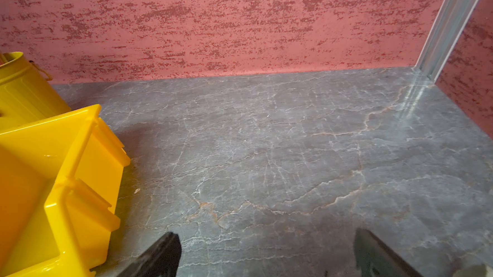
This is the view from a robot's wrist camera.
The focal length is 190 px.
- Which way is the yellow bin at pixel (51,210), left or right of the gripper jaws?
- left
- How far ahead of the fingertips, in the direction they point, is the yellow bin at pixel (51,210)?
- 0.038 m
